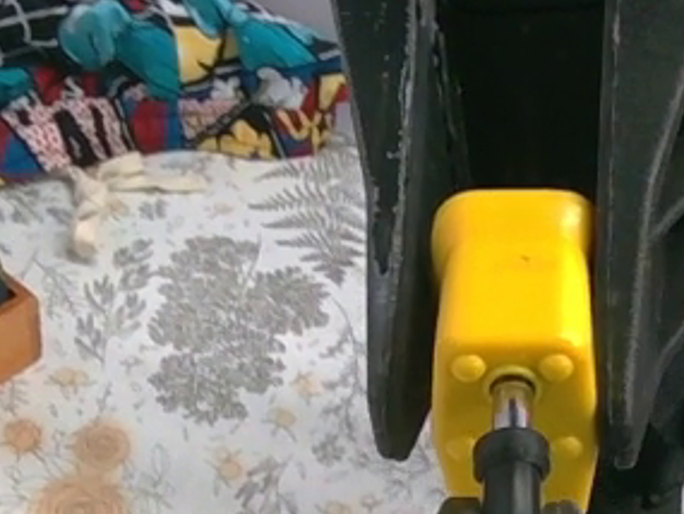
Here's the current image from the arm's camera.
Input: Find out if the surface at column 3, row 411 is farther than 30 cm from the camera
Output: Yep
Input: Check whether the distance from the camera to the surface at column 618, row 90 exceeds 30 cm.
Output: Nope
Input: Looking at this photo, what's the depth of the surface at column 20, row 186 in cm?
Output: 70.4 cm
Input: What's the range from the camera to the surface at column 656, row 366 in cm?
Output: 17.4 cm
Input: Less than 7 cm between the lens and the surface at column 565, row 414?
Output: Nope
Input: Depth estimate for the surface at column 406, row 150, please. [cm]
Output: 17.7 cm
